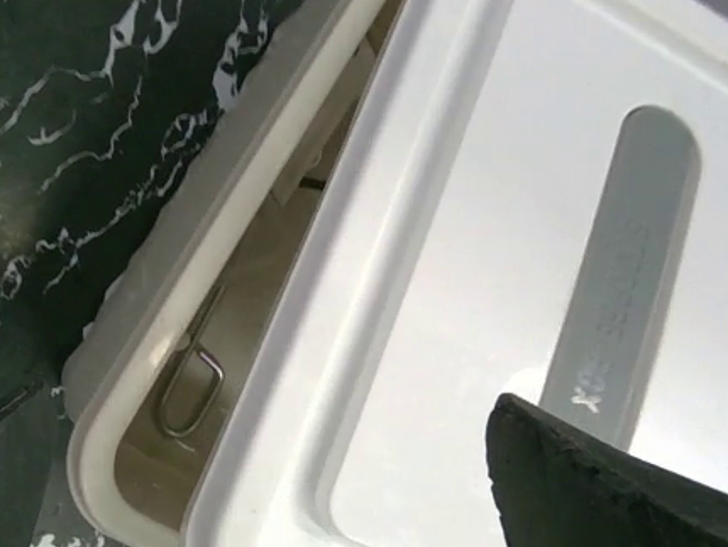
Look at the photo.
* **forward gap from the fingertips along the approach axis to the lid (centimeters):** 9.0
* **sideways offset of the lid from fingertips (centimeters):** right 10.3
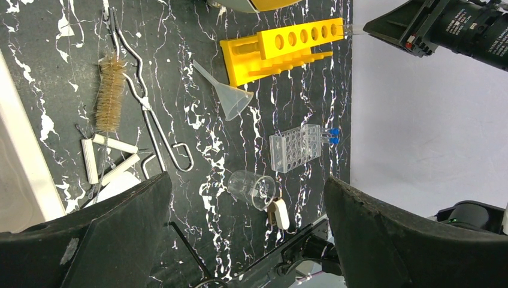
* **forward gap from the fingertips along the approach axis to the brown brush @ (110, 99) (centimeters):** 15.5
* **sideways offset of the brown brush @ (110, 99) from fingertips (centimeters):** left 16.2
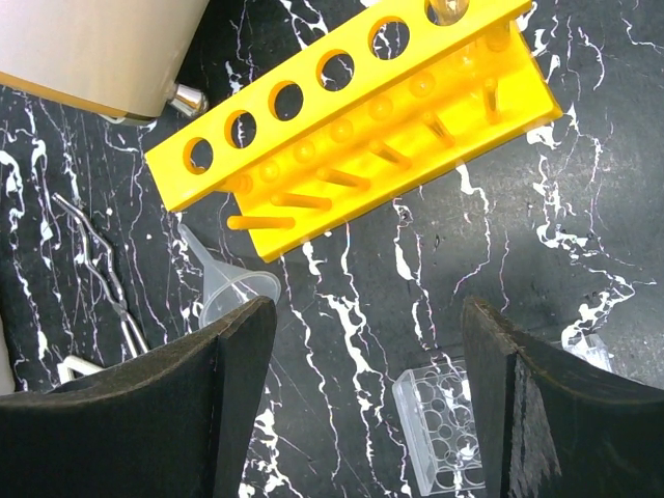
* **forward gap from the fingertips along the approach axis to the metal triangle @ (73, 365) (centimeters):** 10.4
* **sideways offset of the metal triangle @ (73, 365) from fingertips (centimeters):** left 28.0
